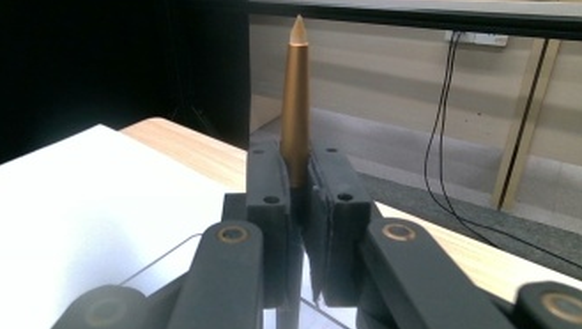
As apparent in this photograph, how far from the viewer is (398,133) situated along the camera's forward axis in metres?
1.614

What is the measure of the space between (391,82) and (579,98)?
0.537 meters

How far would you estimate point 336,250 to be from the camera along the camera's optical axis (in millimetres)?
79

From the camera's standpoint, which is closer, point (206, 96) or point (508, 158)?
point (508, 158)

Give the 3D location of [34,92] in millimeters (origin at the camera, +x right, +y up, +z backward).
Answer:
(-767, 214, -1075)

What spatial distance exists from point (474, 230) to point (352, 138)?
62.7 centimetres

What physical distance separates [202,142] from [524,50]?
40.32 inches

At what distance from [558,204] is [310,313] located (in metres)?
1.468

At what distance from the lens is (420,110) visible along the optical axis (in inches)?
55.68

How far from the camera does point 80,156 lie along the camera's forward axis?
51.2 cm

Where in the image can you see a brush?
(294, 98)

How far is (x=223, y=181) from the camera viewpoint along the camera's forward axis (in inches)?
19.26

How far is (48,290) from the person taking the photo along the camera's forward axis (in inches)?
12.36

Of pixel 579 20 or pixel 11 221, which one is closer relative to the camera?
pixel 11 221

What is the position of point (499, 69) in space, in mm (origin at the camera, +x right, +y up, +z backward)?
(627, 287, -1204)

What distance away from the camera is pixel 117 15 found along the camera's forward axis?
1.268 meters

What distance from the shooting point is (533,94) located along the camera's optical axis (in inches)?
46.77
